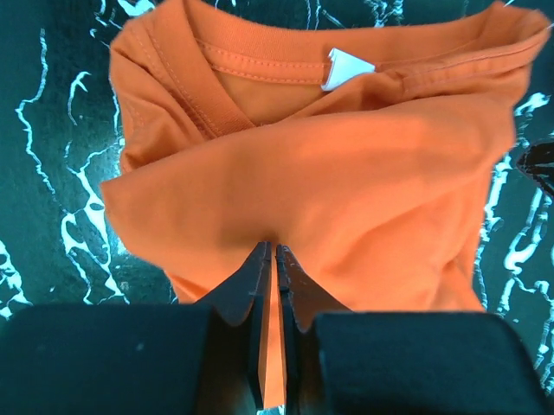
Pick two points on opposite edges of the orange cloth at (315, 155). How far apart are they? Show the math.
True span ≈ 18.6 cm
Endpoints: (122, 154), (501, 156)
Span in the image = sqrt((501 - 122)^2 + (156 - 154)^2) = 379 px
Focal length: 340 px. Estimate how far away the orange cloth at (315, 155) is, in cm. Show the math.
Distance = focal length * true span / span in the image = 340 * 18.6 / 379 = 16.7 cm
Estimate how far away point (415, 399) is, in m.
0.030
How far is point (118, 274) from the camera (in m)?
0.199
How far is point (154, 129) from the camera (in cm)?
15.7
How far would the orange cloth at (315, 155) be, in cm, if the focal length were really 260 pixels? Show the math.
Distance = focal length * true span / span in the image = 260 * 18.6 / 379 = 12.8 cm
